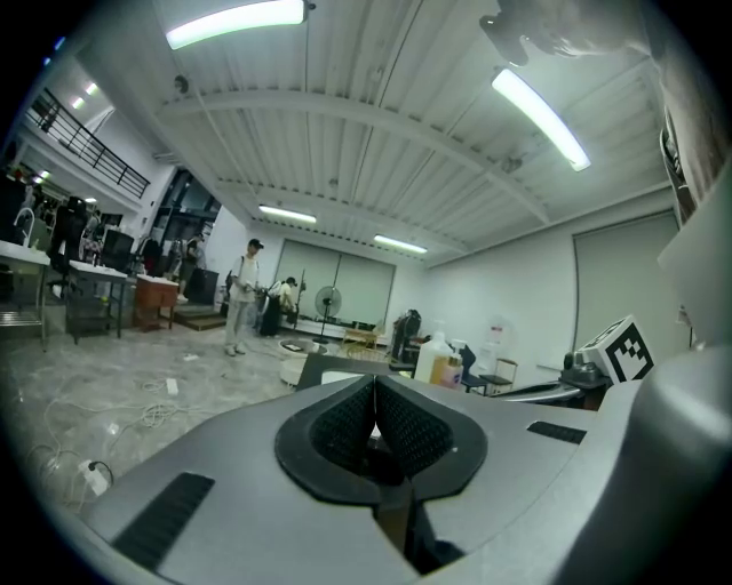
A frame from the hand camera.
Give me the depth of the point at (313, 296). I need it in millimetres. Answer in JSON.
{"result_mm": 4621}
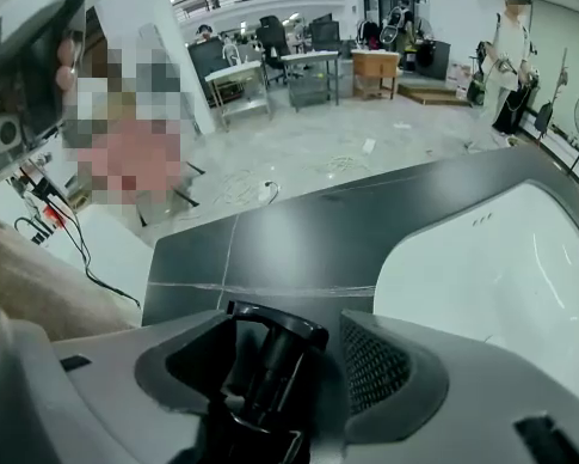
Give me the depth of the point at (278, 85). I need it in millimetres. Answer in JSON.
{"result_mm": 3079}
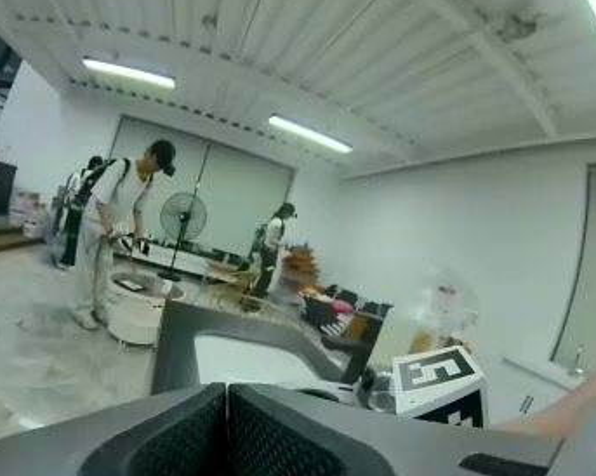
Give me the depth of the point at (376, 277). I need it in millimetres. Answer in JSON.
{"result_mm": 4003}
